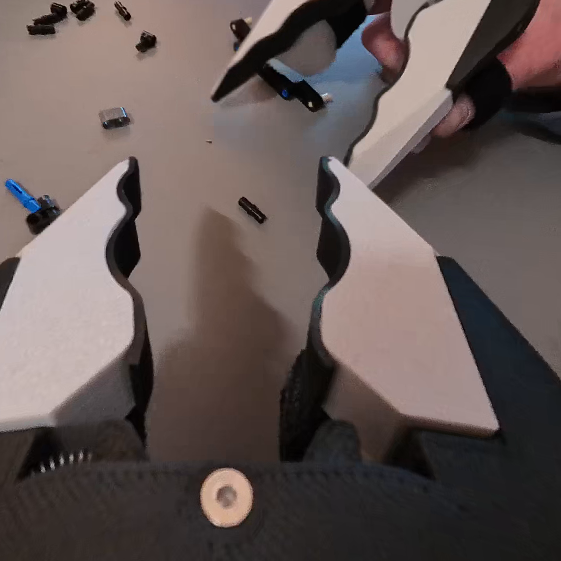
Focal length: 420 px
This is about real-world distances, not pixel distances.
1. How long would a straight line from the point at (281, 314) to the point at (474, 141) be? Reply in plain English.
The direct distance between the point at (281, 314) and the point at (474, 141) works out to 176 millimeters.
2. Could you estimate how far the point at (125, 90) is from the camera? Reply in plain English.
The point at (125, 90) has a depth from the camera of 226 millimeters.
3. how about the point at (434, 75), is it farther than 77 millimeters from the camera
yes
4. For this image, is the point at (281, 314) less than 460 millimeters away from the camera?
yes
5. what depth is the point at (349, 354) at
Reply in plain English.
The distance between the lens and the point at (349, 354) is 75 millimeters.
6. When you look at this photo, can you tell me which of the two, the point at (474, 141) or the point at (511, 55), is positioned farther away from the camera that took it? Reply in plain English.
Looking at the point at (474, 141) and the point at (511, 55), the one further back is the point at (474, 141).
